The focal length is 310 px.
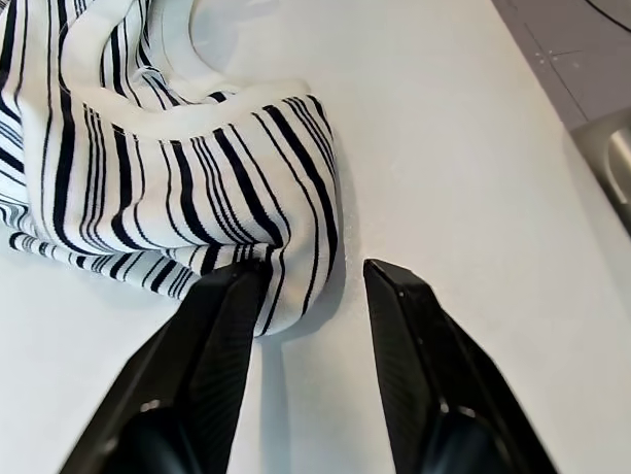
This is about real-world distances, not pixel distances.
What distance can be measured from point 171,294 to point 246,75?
119mm

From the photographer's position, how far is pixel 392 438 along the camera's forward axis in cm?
8.1

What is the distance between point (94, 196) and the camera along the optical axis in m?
0.107

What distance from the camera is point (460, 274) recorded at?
10.9cm

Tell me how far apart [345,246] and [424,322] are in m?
0.054

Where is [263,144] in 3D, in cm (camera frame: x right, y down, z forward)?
(-1.8, -3.1, 10.8)

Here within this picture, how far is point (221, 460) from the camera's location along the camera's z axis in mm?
72

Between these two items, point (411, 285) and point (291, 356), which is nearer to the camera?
point (411, 285)

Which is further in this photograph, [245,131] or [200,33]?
[200,33]

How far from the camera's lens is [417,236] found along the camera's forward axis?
0.382ft

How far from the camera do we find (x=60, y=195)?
0.335 feet

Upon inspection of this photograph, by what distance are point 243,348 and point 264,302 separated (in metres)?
0.016

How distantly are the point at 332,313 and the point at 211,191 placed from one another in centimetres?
5.7

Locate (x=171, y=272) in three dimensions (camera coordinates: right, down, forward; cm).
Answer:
(-5.0, 1.2, 10.9)

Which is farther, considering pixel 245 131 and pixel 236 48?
pixel 236 48

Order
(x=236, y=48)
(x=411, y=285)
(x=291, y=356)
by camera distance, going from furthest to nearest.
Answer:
(x=236, y=48) → (x=291, y=356) → (x=411, y=285)

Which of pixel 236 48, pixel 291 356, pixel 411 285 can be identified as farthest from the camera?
pixel 236 48

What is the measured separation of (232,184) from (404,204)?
0.066 metres

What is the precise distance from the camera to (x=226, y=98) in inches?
5.06

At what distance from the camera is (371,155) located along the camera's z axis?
13.7 cm

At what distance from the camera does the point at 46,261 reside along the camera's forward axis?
0.128 metres

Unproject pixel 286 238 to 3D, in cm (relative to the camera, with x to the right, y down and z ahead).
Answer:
(-0.9, 0.1, 9.9)

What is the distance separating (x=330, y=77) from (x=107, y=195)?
0.376 feet
